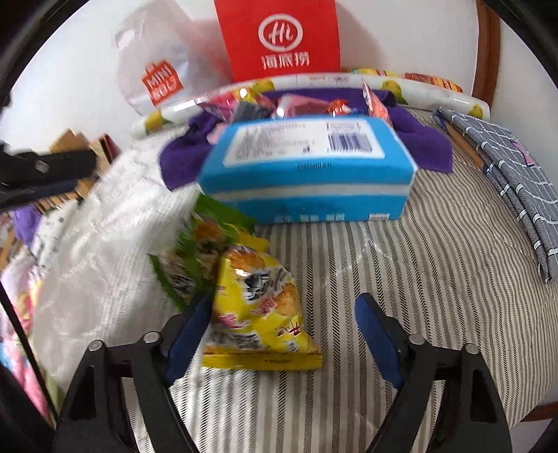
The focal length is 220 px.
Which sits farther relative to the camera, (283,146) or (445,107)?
(445,107)

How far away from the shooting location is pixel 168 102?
0.352 meters

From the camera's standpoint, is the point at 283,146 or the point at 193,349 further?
the point at 283,146

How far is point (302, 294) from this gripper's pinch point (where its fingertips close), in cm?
1.5

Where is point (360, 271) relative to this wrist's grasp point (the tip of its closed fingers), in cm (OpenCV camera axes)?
(5.2, -1.2, 1.4)

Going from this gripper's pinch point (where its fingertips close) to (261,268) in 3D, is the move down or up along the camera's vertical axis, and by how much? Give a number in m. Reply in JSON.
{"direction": "up", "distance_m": 0.022}

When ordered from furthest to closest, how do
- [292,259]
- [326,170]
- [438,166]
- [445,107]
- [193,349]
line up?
[445,107] → [438,166] → [292,259] → [326,170] → [193,349]

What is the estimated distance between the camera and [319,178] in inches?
5.46

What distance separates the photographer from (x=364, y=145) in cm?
13.6

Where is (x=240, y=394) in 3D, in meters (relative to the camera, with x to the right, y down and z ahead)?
(-0.026, 0.096, 0.103)

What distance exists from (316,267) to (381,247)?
2.07 inches

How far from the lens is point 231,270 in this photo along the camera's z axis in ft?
0.307

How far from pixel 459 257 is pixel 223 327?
183 millimetres

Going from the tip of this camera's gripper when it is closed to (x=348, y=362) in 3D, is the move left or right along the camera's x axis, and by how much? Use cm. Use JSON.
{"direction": "right", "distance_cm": 3.8}

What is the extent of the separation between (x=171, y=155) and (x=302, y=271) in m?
0.202

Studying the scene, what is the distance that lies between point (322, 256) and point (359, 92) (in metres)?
0.333

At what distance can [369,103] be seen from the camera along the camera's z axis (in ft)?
0.790

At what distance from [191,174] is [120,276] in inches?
5.53

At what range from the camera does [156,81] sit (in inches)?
12.32

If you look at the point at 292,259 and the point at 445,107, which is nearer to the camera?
the point at 292,259

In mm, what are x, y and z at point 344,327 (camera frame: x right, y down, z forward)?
(38, 56, 123)

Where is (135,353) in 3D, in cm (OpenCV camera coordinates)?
(-5.4, 4.2, 5.5)

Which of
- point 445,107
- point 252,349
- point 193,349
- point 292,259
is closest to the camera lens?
point 193,349

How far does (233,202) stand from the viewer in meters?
0.158

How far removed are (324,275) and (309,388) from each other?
0.251 feet

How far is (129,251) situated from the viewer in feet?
0.607

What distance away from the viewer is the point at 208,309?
100mm
